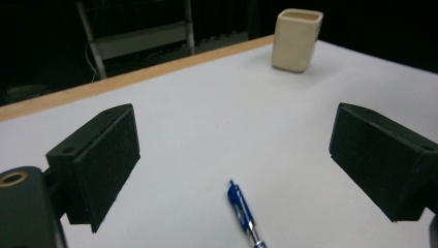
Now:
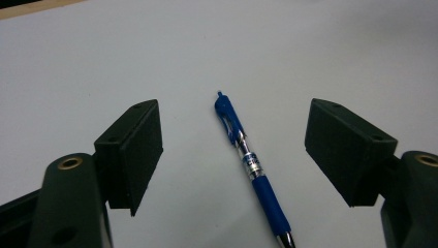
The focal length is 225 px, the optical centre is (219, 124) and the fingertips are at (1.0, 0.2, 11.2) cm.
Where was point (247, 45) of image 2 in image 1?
[253, 130]
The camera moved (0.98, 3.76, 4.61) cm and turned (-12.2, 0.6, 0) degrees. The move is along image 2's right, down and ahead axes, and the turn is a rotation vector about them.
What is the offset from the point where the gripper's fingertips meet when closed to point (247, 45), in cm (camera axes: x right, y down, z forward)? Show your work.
Match in image 1: (253, 130)
Lens distortion: small
Corrected for the turn = (253, 130) rotated by (12.2, -0.6, 0) degrees = (251, 82)
Shift in y = 82 - 45 = 37 px
Pixels from centre = 82 - 124 = -42 px
Depth = (focal length * move down - pixels from centre * move ahead) / shift = (225 * 3.76 - (-42) * 4.61) / 37 = (846 - (-193.62)) / 37 = 1039.62 / 37 = 28.1 cm
Right of the camera = (x - centre x) * depth / focal length = (247 - 219) * 28.1 / 225 = 3.5 cm
Down from the camera = (y - centre y) * depth / focal length = (45 - 124) * 28.1 / 225 = -9.9 cm
From the fingertips = (right, down, depth) - fingertips = (3.5, -9.9, 28.1) - (1.0, 0.2, 11.2) = (2.5, -10.1, 16.9) cm
Between the fingers? no
